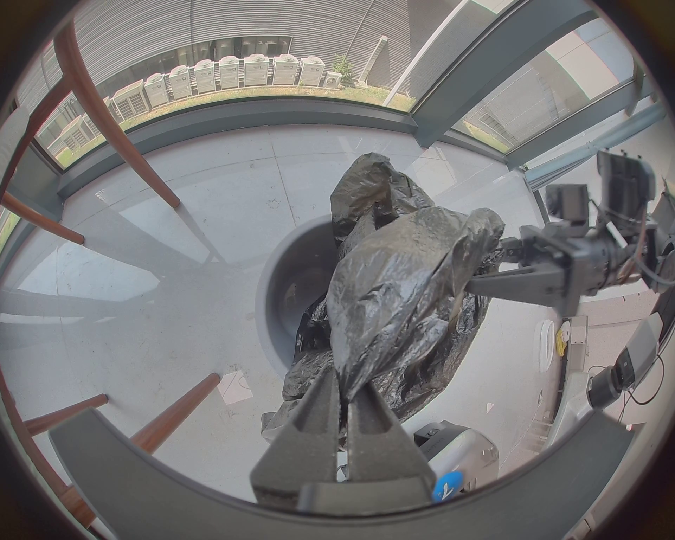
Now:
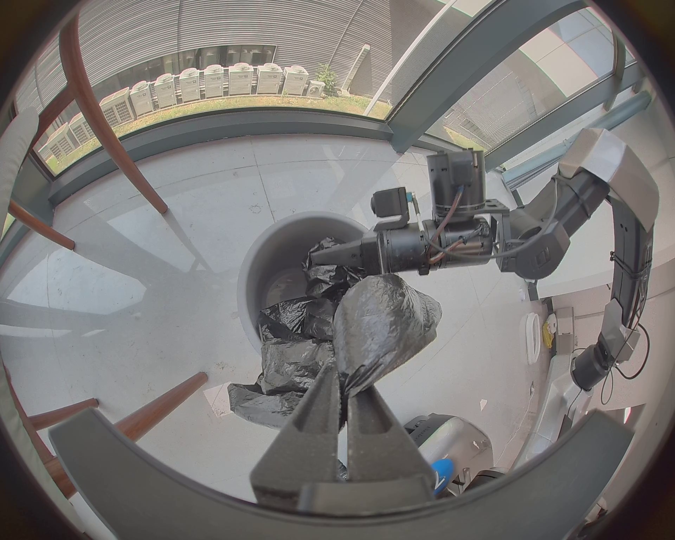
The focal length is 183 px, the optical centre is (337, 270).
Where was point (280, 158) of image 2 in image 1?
[298, 149]
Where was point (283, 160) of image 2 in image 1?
[303, 152]
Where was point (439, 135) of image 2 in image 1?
[462, 130]
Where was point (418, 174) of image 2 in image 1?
[440, 169]
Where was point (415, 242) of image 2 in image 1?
moved
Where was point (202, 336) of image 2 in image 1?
[216, 337]
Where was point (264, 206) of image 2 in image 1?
[283, 200]
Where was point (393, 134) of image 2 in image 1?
[418, 127]
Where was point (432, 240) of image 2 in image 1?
moved
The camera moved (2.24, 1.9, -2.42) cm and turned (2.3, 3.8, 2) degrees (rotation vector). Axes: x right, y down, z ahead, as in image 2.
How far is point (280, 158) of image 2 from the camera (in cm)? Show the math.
In image 1: (298, 149)
Lens distortion: too large to triangulate
Depth ≈ 51.9 cm
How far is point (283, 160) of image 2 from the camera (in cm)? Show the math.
In image 1: (303, 152)
Lens distortion: too large to triangulate
Depth ≈ 52.2 cm
